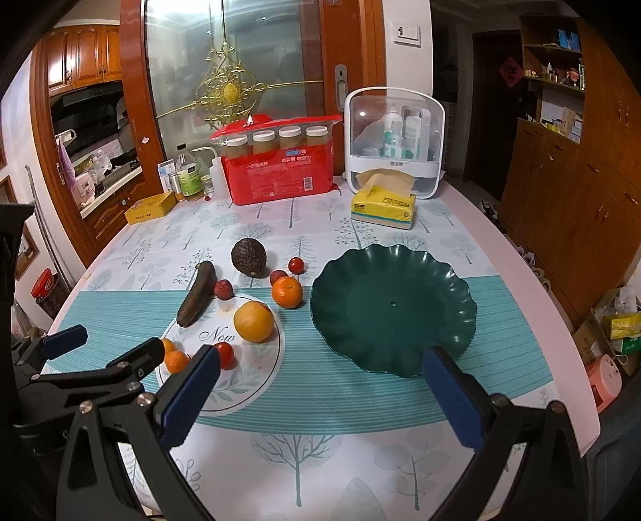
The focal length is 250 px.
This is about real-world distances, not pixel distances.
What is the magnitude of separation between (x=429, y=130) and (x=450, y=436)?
626mm

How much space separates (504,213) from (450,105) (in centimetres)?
158.5

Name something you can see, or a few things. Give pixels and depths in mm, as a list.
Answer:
- tissue pack [383,206]: 486 mm
- bag [281,180]: 597 mm
- empty green plate [393,309]: 338 mm

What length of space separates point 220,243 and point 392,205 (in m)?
0.375

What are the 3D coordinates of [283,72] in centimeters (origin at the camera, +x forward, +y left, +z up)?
(56.2, 12.0, 63.3)

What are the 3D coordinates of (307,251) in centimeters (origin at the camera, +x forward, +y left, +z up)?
(45.9, 2.6, 4.6)

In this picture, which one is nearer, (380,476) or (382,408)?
(380,476)

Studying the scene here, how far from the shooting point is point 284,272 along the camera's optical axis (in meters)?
0.379

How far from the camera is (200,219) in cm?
59.5

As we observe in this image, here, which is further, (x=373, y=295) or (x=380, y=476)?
(x=373, y=295)

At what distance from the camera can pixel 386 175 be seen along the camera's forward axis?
1.562 ft

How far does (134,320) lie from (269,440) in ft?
1.063

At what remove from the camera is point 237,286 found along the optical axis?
0.399 m

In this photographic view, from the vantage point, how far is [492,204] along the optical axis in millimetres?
2004

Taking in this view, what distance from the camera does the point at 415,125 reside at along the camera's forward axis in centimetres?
49.7

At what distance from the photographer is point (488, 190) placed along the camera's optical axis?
7.382 feet

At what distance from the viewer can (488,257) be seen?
1.377 feet

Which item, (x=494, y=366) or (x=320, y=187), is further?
(x=320, y=187)
